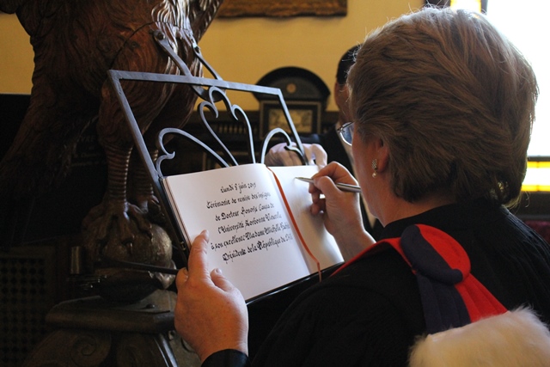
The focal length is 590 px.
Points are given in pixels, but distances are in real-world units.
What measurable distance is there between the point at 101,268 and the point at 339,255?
52cm

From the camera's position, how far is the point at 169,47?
120cm

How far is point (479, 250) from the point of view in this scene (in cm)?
81

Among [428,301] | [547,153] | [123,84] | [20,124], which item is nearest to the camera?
[428,301]

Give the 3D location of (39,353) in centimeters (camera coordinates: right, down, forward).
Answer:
(-50, 36, 124)

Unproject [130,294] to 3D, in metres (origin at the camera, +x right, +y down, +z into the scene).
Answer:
(-0.32, 0.25, 1.29)

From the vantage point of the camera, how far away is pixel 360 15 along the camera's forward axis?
10.8ft

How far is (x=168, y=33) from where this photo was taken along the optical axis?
4.02 feet

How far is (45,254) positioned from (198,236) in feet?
2.80

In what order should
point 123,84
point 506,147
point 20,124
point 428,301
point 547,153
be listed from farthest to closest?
point 547,153 > point 20,124 > point 123,84 > point 506,147 > point 428,301

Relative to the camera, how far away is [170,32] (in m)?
1.23

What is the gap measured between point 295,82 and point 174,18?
6.70 feet

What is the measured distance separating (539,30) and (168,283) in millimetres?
2848

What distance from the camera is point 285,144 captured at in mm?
1538

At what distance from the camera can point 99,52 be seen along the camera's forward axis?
3.95 ft

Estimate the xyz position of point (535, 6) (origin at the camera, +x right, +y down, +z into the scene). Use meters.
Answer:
(1.47, -1.00, 3.30)

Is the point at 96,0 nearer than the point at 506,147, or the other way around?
the point at 506,147

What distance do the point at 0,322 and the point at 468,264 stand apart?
1.40 m

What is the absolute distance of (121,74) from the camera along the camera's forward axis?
3.32 feet

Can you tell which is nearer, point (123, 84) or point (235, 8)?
point (123, 84)

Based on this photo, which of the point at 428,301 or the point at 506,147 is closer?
the point at 428,301

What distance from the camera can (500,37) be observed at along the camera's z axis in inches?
34.4

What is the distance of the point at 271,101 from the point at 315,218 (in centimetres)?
194
